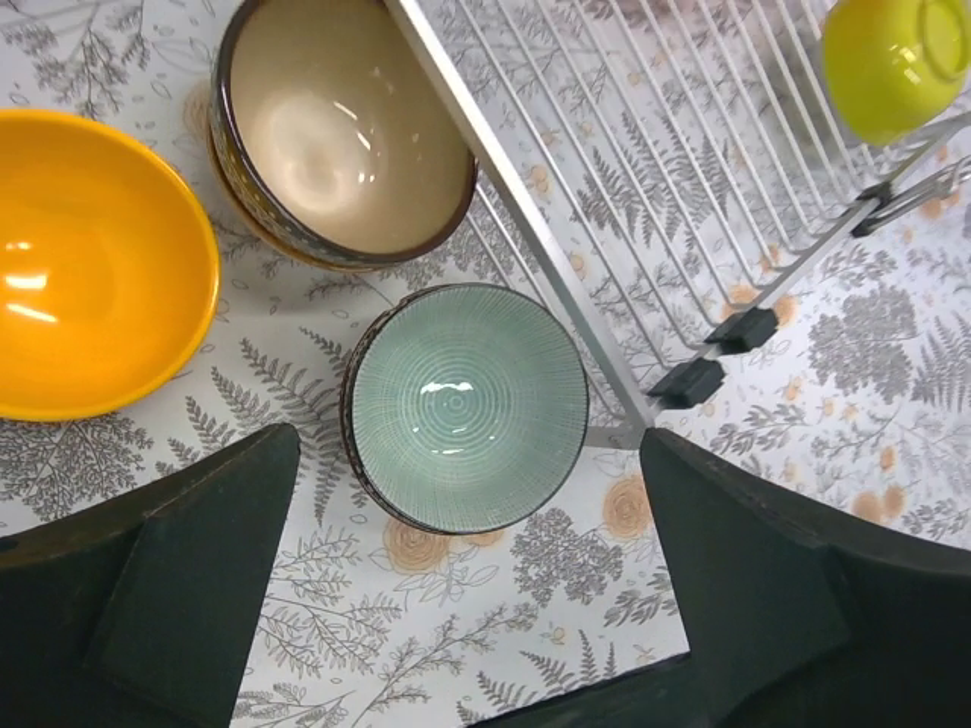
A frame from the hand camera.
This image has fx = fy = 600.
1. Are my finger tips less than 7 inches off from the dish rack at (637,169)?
no
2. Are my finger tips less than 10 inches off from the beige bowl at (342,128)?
yes
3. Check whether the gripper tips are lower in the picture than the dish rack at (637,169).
yes
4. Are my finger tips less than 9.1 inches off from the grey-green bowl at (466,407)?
yes
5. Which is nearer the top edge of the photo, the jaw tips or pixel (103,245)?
pixel (103,245)
